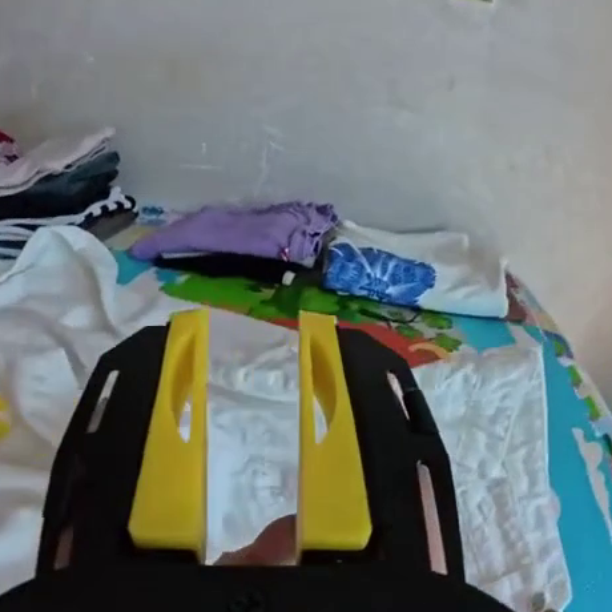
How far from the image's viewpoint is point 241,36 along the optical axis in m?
0.790

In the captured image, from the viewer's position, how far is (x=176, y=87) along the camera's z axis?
2.833ft

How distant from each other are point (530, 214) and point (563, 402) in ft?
1.997

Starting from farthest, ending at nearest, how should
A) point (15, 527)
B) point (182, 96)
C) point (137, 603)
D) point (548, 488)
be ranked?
point (182, 96) → point (548, 488) → point (15, 527) → point (137, 603)

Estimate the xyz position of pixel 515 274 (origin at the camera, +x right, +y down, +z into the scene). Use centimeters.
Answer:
(60.4, -9.1, 99.7)

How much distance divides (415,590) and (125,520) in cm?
5.1

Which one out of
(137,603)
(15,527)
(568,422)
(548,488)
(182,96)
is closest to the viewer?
(137,603)

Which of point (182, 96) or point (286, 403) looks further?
point (182, 96)

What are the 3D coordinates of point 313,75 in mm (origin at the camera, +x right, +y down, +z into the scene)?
(34, -561, 821)

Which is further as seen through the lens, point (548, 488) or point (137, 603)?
point (548, 488)

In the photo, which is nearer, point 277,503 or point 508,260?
point 277,503

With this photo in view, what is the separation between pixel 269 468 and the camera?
1.060 ft

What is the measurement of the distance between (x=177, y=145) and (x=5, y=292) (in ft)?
2.031

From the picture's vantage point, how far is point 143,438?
0.069m

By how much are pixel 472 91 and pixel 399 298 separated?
563mm

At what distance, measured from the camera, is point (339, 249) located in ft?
2.463

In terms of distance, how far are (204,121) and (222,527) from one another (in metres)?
0.950

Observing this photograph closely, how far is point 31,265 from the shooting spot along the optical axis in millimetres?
615

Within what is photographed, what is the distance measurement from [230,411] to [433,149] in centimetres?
81.5

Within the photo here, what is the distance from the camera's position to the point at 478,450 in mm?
380

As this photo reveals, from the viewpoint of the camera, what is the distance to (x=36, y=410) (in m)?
0.304

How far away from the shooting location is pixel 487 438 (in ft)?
1.308

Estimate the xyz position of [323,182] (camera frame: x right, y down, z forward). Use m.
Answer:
(0.052, -0.319, 0.949)
